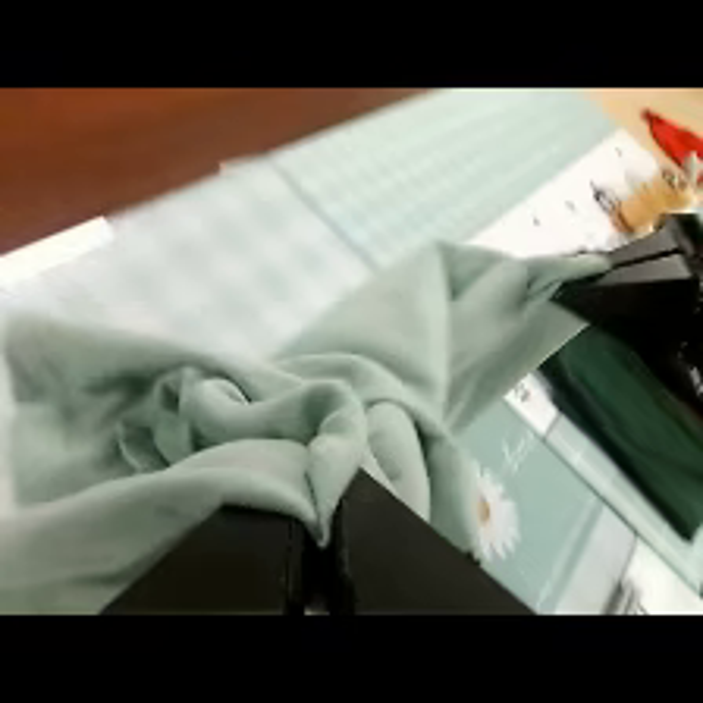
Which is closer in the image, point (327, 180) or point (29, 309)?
point (29, 309)

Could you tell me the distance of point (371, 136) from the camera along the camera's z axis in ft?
4.057

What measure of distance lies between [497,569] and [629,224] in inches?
40.30

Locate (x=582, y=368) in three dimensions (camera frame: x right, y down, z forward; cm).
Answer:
(36.7, 0.7, 108.5)

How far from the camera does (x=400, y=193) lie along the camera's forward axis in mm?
1179

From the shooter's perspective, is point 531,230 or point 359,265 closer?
point 359,265

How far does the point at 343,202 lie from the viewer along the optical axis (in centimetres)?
108.3

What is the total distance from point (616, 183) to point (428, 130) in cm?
56.5

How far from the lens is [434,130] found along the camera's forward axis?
1371 millimetres

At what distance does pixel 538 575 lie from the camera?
842 mm

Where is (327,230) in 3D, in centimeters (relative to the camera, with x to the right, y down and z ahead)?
(0.1, -18.1, 102.3)

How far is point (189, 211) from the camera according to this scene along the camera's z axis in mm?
907

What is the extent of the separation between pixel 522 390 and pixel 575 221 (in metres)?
0.569

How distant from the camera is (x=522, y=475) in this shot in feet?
3.051

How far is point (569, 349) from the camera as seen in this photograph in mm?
1098

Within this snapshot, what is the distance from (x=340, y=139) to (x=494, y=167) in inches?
14.57

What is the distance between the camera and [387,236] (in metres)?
1.089

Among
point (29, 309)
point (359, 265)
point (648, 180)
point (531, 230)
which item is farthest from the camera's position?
point (648, 180)

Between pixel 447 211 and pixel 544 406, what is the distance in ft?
1.217

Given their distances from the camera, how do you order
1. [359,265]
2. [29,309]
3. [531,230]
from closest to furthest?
[29,309] < [359,265] < [531,230]

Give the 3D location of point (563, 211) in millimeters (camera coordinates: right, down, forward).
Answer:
(455, -294, 1453)

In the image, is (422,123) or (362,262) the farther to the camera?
(422,123)

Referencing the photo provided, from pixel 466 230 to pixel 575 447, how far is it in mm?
400
